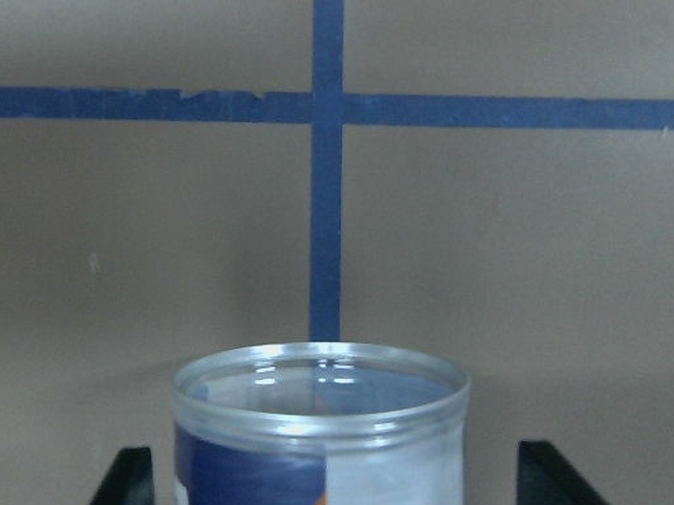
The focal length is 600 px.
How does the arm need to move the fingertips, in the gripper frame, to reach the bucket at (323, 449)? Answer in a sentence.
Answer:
The fingertips need to go 0.2 inches to the left, 0.8 inches up and 1.4 inches back.
